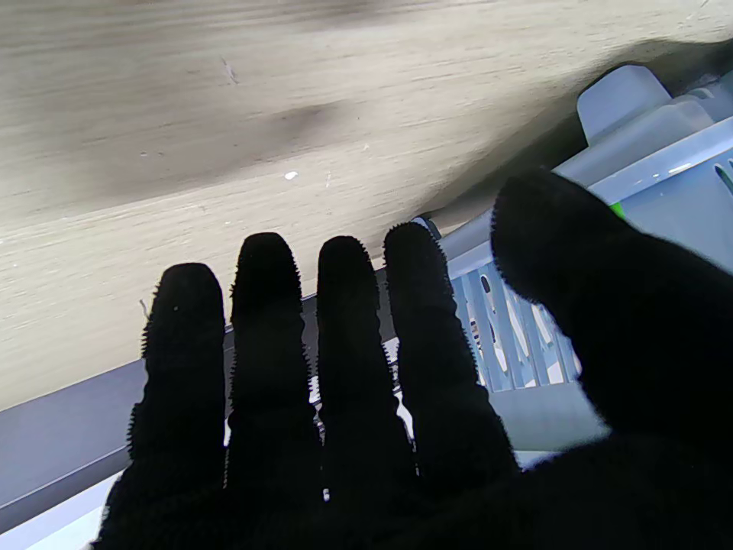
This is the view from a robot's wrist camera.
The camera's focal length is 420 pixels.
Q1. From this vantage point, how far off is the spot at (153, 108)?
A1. Along the camera's viewing axis, the spot at (153, 108) is 11.3 centimetres out.

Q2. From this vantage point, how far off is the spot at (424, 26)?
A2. Along the camera's viewing axis, the spot at (424, 26) is 13.2 centimetres out.

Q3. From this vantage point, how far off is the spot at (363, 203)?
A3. Along the camera's viewing axis, the spot at (363, 203) is 27.5 centimetres out.

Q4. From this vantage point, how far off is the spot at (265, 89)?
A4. Along the camera's viewing axis, the spot at (265, 89) is 12.7 centimetres out.

